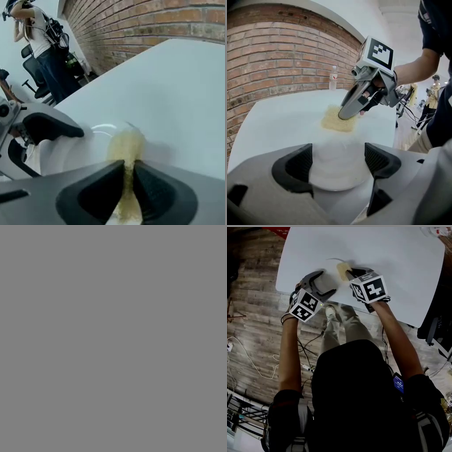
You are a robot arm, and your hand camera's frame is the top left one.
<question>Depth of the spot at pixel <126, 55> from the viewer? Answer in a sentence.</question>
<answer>From where the picture was taken, the spot at pixel <126, 55> is about 82.5 centimetres away.</answer>
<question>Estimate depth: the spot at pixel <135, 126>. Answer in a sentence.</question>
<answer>The spot at pixel <135, 126> has a depth from the camera of 16.8 centimetres.</answer>
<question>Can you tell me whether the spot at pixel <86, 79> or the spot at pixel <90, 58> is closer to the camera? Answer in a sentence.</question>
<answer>Measured from the camera, the closer of the spot at pixel <86, 79> and the spot at pixel <90, 58> is the spot at pixel <90, 58>.</answer>
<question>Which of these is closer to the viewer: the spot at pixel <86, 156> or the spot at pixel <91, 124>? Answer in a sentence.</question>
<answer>When the spot at pixel <86, 156> and the spot at pixel <91, 124> are compared by distance to the camera, the closer is the spot at pixel <86, 156>.</answer>
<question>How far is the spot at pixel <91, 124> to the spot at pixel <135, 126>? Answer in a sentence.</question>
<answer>The spot at pixel <91, 124> and the spot at pixel <135, 126> sit about 8.7 centimetres from each other.</answer>
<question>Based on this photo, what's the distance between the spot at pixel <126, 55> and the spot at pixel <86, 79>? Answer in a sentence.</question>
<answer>The real-world distance between the spot at pixel <126, 55> and the spot at pixel <86, 79> is approximately 156.4 centimetres.</answer>
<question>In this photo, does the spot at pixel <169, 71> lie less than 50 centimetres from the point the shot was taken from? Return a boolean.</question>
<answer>true</answer>
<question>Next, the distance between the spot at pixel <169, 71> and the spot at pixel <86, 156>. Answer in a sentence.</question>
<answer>A string stretched from the spot at pixel <169, 71> to the spot at pixel <86, 156> would measure 24.9 centimetres.</answer>
